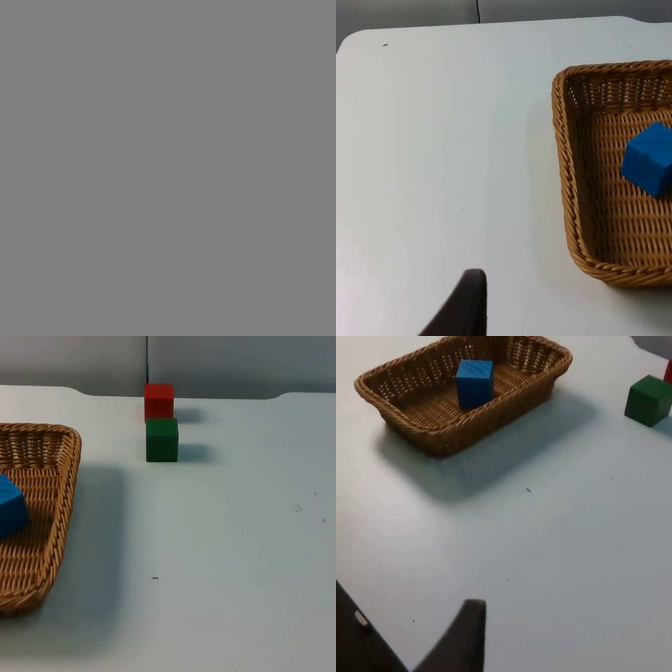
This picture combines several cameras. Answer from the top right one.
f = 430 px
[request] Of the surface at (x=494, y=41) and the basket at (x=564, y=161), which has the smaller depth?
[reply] The basket at (x=564, y=161)
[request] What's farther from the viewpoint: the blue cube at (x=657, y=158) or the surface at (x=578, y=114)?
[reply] The surface at (x=578, y=114)
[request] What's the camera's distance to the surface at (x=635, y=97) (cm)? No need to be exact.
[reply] ~57 centimeters
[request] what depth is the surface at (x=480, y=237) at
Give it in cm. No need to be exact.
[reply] ~47 centimeters
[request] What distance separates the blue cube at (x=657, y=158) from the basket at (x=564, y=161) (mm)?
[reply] ~95 millimeters
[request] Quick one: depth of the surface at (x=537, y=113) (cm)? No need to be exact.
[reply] ~60 centimeters
